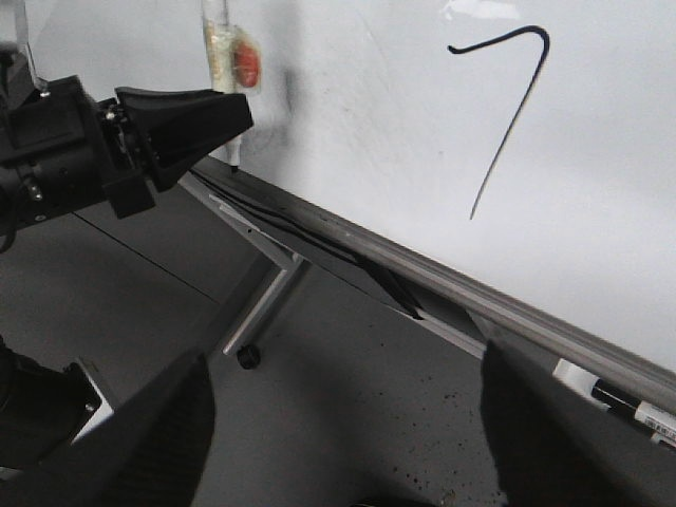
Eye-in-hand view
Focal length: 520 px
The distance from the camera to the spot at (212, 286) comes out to 135.5 cm.
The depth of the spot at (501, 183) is 26.3 cm.
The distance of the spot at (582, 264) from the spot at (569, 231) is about 1.7 cm.
